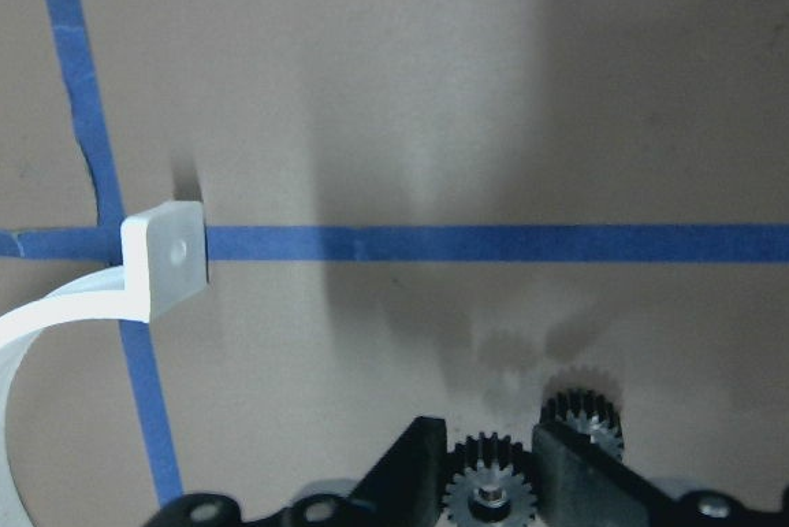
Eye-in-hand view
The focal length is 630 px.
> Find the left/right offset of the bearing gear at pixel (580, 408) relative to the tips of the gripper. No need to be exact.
25 mm right
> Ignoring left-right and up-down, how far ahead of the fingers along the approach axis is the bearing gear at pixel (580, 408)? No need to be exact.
6 mm
